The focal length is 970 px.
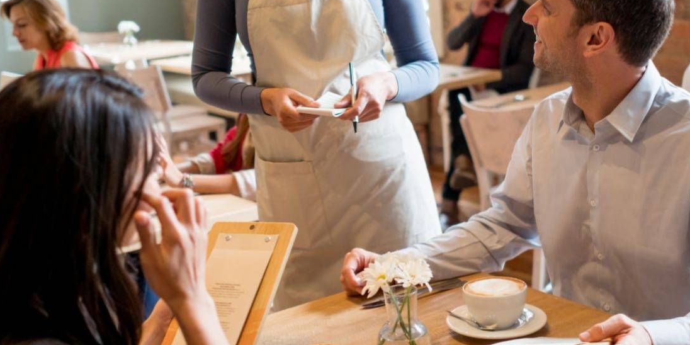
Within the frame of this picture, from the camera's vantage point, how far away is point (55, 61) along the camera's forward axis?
16.0ft

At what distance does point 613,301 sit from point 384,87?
68 cm

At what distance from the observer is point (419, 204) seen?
228 centimetres

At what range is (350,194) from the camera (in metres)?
2.20

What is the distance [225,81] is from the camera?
2.22 metres

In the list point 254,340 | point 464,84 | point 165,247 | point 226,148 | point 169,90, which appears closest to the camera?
point 165,247

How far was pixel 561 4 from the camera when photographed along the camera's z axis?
5.59 feet

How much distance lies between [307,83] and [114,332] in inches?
44.4

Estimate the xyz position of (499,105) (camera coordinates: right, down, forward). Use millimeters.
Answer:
(726, -315, 4523)

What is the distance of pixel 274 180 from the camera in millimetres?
2246

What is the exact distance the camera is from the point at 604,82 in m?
1.71

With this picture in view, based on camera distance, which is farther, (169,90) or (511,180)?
(169,90)

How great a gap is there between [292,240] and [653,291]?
0.66 meters

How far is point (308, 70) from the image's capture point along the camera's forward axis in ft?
7.17

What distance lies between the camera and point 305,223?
2225 millimetres

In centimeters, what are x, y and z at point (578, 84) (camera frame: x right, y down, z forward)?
(42, -16, 174)

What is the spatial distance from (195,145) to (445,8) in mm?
2194

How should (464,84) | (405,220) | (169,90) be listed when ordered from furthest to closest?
(169,90) > (464,84) > (405,220)

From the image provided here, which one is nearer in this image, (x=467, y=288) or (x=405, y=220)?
(x=467, y=288)

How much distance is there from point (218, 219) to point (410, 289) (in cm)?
136

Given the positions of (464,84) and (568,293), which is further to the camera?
(464,84)

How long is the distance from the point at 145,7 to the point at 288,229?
25.9ft

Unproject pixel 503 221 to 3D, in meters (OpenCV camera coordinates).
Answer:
(0.32, 0.10, 1.92)
